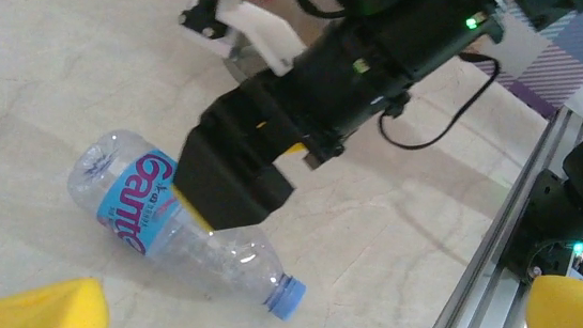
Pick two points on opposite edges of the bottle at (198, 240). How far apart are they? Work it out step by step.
Physical size ≈ 20.4 cm
Edge pixels: (87, 152), (291, 314)
Apparent size = √((291 − 87)² + (314 − 152)²) = 260 px
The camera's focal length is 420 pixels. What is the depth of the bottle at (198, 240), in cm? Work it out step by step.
Depth = focal length × physical size ÷ apparent size = 420 × 20.4 ÷ 260 = 33.0 cm
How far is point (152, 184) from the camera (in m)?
0.309
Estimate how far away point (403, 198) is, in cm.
47.5
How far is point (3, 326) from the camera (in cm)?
6.8
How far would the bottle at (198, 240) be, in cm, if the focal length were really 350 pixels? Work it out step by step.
Depth = focal length × physical size ÷ apparent size = 350 × 20.4 ÷ 260 = 27.5 cm
